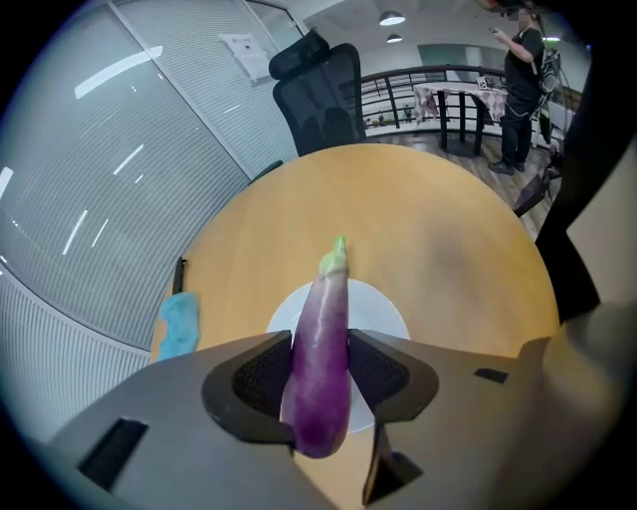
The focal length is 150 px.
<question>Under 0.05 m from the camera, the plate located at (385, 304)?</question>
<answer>no</answer>
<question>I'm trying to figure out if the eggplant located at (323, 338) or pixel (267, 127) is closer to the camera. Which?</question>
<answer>the eggplant located at (323, 338)</answer>
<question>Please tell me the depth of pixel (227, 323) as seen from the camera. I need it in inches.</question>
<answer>8.6 in</answer>
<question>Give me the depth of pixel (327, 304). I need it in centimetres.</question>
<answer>10.5 cm</answer>
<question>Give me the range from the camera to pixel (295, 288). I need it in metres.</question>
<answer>0.199 m</answer>
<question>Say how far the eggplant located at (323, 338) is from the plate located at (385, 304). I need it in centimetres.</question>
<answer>7.2 cm</answer>
